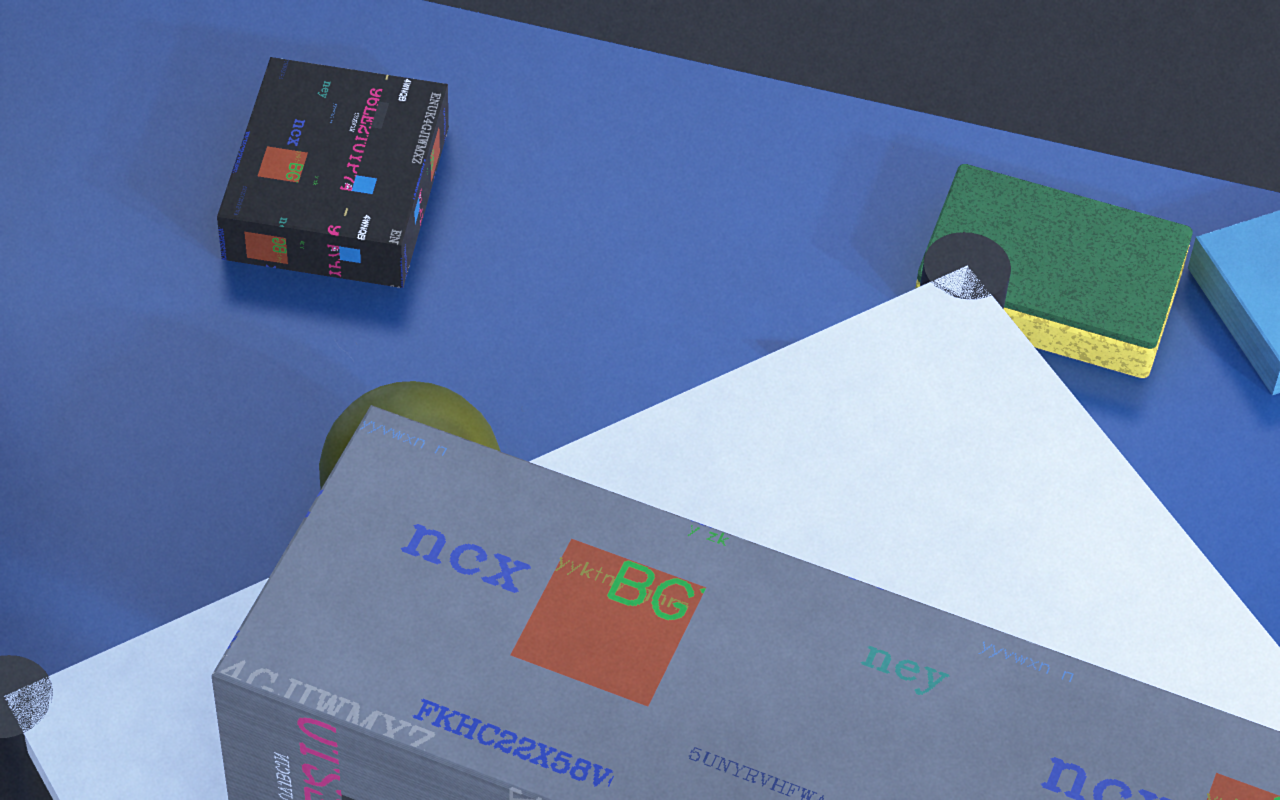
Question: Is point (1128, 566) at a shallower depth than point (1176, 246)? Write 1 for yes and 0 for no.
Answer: 1

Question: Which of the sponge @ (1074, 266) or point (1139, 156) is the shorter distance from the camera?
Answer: Looks like the sponge @ (1074, 266).

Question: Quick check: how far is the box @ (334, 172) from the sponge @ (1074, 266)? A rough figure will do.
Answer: Around 1 ft.

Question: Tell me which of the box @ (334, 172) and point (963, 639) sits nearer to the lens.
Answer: Point (963, 639) is closest.

